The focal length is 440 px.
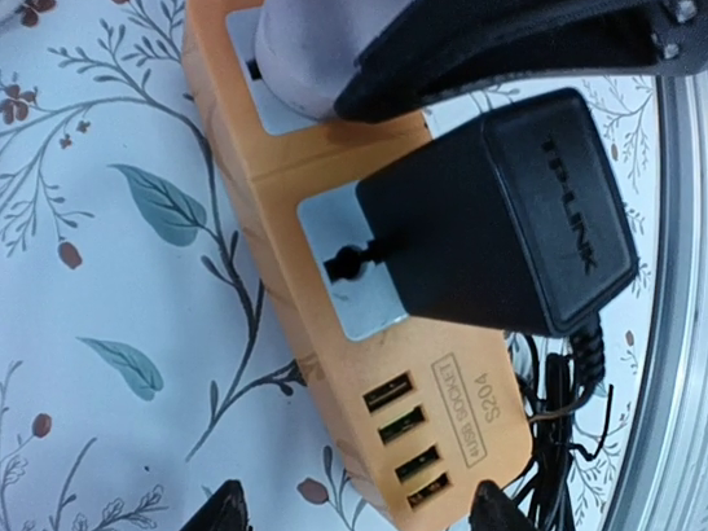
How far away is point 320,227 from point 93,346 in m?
0.071

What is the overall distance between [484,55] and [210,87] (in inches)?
2.35

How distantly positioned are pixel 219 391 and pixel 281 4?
9.9 cm

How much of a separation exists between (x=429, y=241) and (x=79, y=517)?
0.413 ft

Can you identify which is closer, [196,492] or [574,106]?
[574,106]

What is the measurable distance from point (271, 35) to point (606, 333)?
174 millimetres

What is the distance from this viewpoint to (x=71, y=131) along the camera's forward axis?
10.4cm

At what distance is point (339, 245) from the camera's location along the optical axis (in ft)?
0.319

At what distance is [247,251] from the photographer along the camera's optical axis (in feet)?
0.398

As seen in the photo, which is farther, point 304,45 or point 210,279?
point 210,279

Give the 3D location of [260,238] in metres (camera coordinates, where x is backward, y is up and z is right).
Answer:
(-0.100, 0.006, -0.022)

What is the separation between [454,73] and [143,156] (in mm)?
86

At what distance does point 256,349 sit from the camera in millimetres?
121

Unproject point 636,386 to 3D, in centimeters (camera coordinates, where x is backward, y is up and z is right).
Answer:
(-18.0, -5.8, 13.8)

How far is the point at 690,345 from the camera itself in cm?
20.0

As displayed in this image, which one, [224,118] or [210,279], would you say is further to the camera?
[210,279]

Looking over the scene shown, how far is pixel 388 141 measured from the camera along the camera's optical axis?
10.1 centimetres

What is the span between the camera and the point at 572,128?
6.1 cm

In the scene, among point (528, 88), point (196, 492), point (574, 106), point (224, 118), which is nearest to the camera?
point (574, 106)

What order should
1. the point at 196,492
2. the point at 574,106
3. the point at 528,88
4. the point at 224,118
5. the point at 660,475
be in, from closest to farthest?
the point at 574,106 < the point at 224,118 < the point at 196,492 < the point at 528,88 < the point at 660,475

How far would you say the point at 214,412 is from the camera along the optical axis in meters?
0.116

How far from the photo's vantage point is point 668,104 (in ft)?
0.693

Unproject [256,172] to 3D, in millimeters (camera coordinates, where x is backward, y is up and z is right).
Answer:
(-92, 20, -21)
